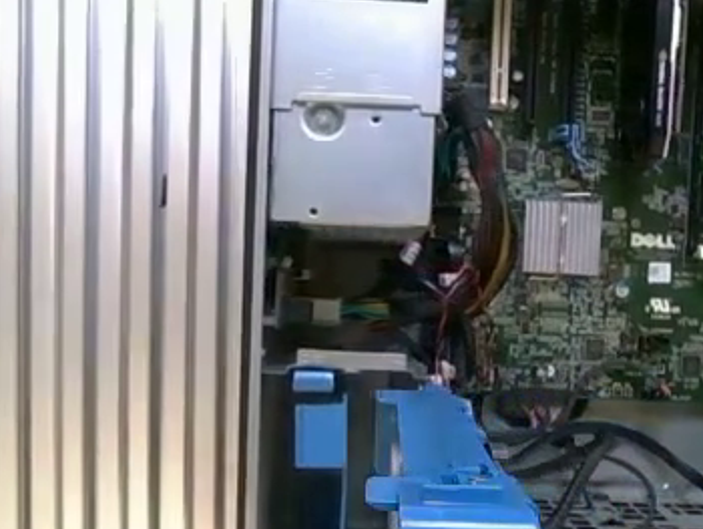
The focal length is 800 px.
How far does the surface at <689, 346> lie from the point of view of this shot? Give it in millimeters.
~464mm
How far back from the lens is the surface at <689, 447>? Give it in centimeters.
~47.1cm
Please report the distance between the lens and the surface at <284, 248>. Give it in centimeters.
~35.5cm
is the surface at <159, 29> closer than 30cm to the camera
no
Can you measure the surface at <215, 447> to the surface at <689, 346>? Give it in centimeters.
~29.5cm
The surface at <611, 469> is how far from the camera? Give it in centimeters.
~47.8cm
